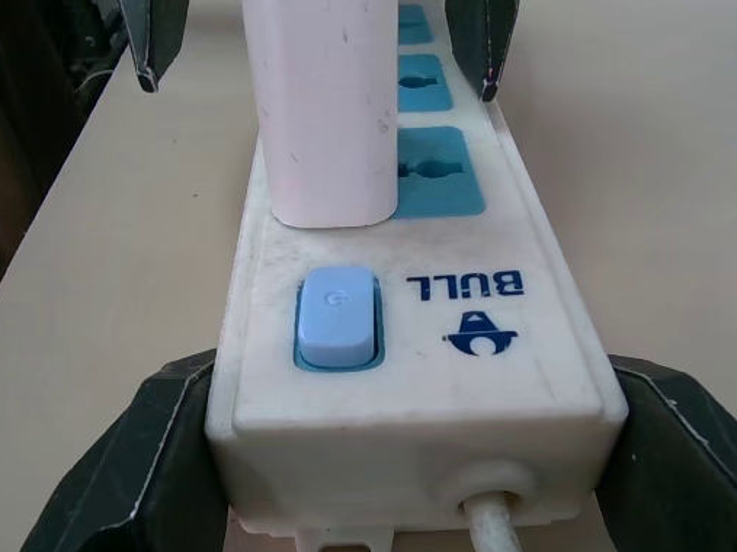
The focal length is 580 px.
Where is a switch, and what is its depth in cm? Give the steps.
Location: (337, 295)
Edge pixels: (298, 318), (374, 318)
Apparent size = 374 − 298 = 76 px
Physical size ≈ 1.1 cm
Depth = focal length × physical size ÷ apparent size = 580 × 1.1 ÷ 76 = 8.4 cm
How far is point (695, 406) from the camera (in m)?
0.070
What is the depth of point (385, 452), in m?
0.075
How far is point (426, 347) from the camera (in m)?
0.081
